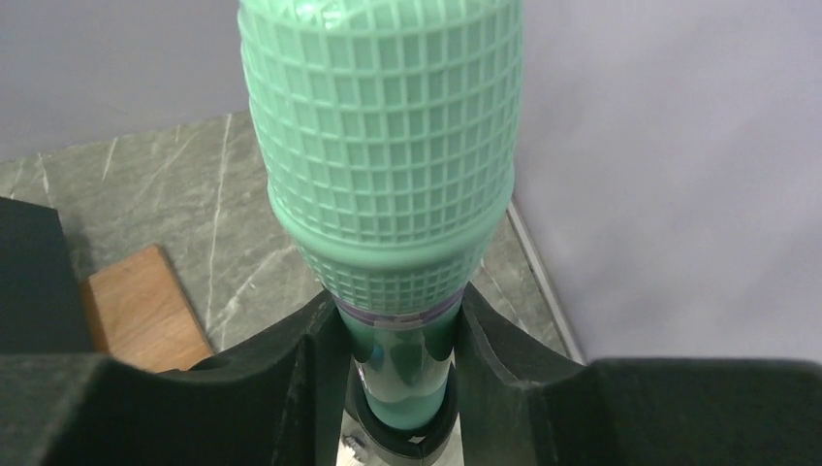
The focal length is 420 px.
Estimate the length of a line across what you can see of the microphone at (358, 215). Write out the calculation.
Real size ≈ 4.5 cm
Opposite edges: (275, 215), (503, 215)
Size in pixels = 503 - 275 = 228 px
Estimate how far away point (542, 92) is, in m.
0.492
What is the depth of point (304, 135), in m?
0.066
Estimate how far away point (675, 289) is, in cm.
37.6
